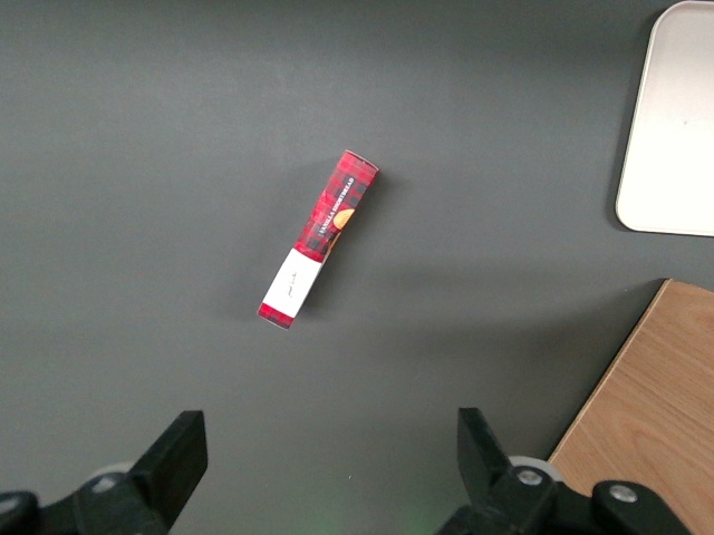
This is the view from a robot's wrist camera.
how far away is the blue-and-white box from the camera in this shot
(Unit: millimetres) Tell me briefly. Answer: I don't see any blue-and-white box in this image.
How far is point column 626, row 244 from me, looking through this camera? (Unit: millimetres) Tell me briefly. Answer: Its depth is about 554 mm.
